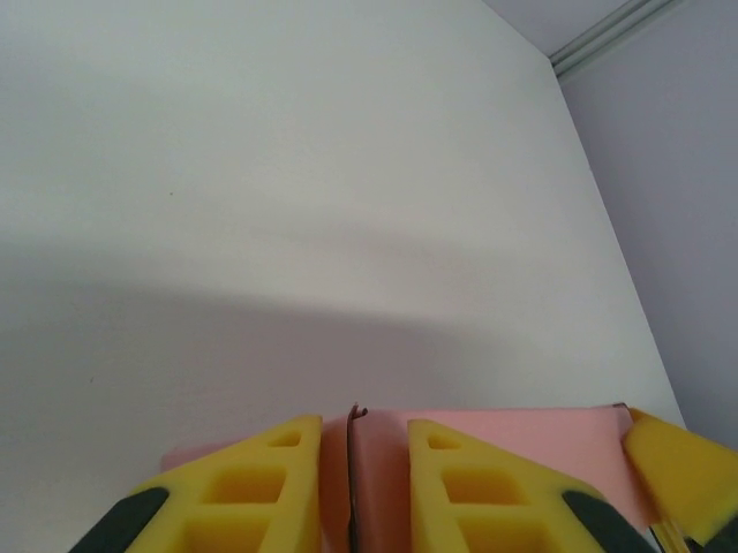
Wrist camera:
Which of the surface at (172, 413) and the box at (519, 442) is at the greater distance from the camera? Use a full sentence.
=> Ranking the surface at (172, 413) and the box at (519, 442) by depth, the farther comes out as the surface at (172, 413).
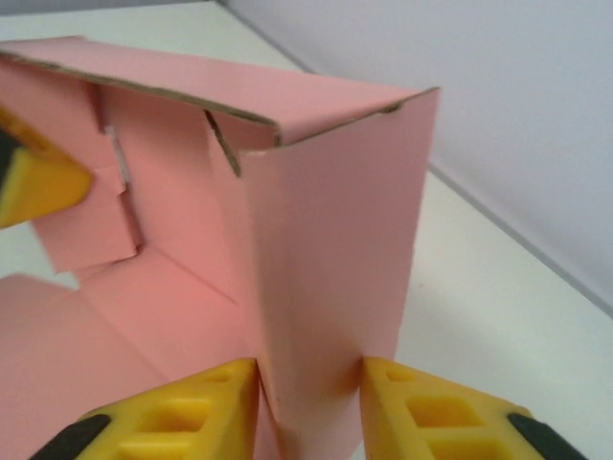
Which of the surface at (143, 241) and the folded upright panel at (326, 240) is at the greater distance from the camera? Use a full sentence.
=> Ranking the surface at (143, 241) and the folded upright panel at (326, 240) by depth, the farther comes out as the surface at (143, 241).
